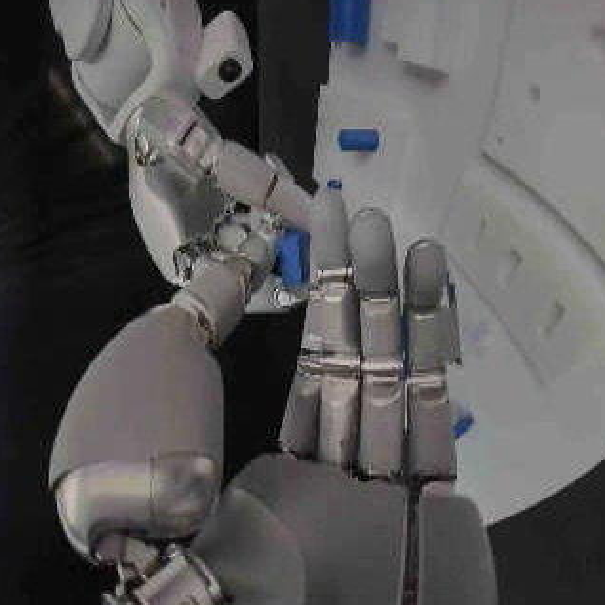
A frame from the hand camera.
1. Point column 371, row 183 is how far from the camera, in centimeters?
about 23.6 cm
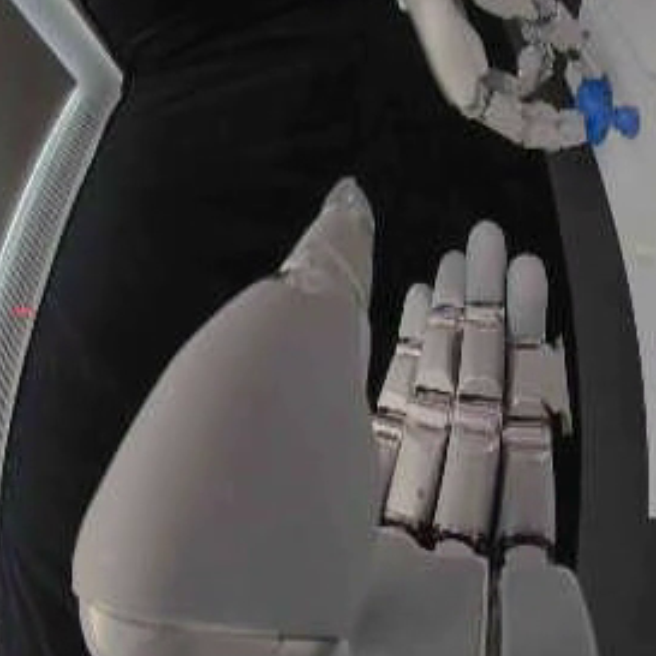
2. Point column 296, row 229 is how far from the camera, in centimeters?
about 80.4 cm
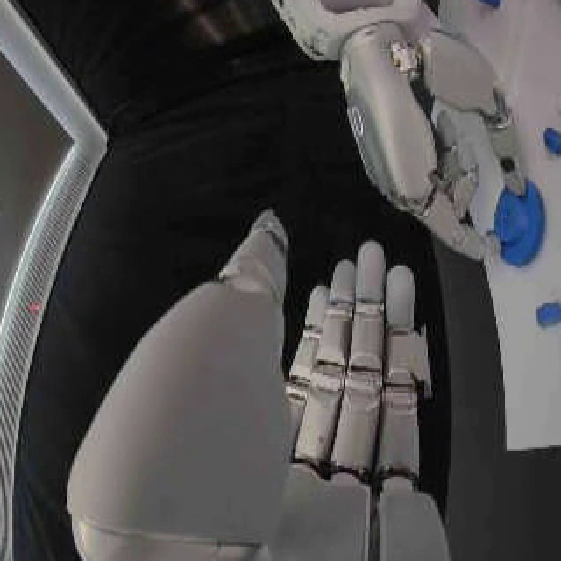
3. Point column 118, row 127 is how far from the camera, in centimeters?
about 131.0 cm
